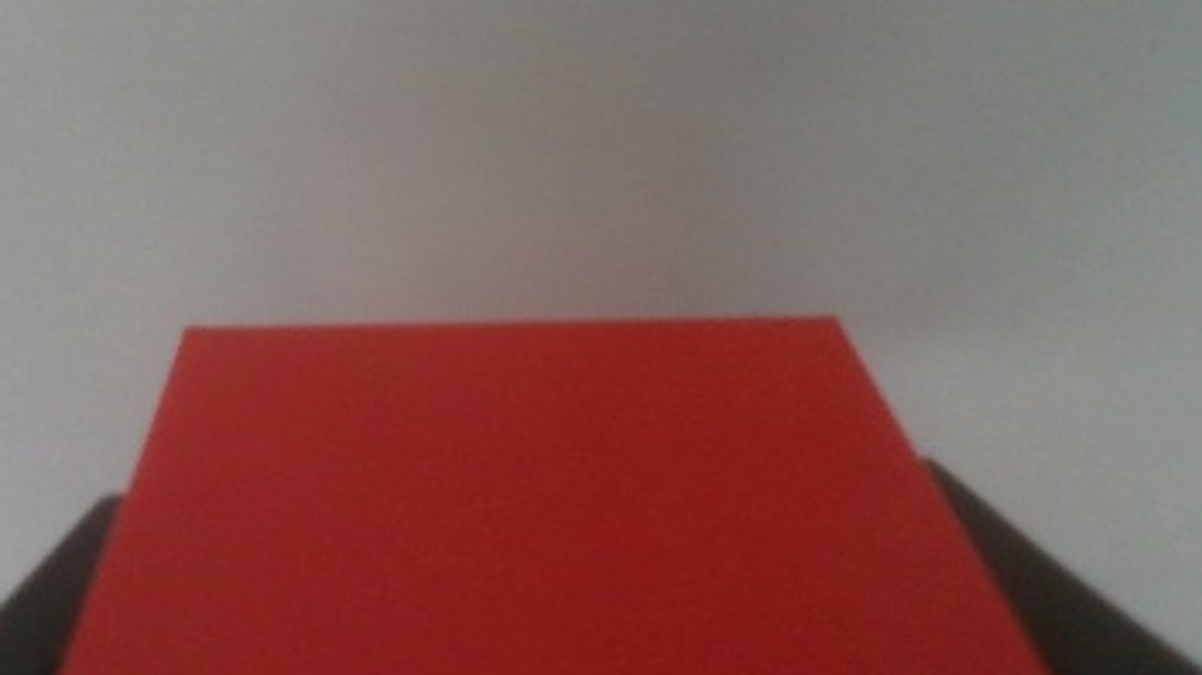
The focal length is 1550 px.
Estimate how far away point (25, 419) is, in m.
0.157
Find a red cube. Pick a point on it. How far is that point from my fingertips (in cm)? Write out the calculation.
Where the fingertips would meet: pixel (534, 612), depth ~ 11.9 cm
Red cube: pixel (553, 570), depth ~ 9.6 cm
Ahead = object depth - fingertip depth = 9.6 - 11.9 = -2.3 cm
Right of the fingertips ~ 0.0 cm
Down from the fingertips ~ -0.9 cm
Straight-line distance = sqrt(ahead**2 + right**2 + down**2) = sqrt((-2.3)**2 + 0.0**2 + (-0.9)**2) = 2.5 cm
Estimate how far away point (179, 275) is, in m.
0.154
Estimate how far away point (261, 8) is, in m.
0.146
